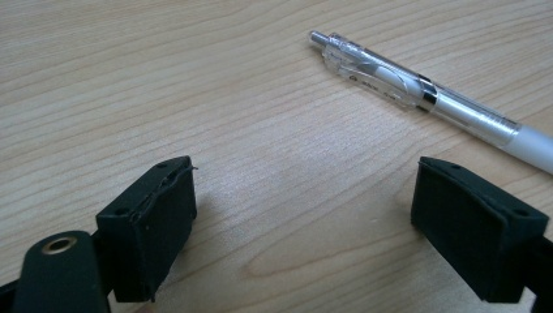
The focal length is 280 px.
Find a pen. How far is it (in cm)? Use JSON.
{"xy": [352, 61], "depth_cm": 12.9}
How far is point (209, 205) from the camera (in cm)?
10.4
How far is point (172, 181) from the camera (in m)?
0.07
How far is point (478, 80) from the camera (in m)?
0.13
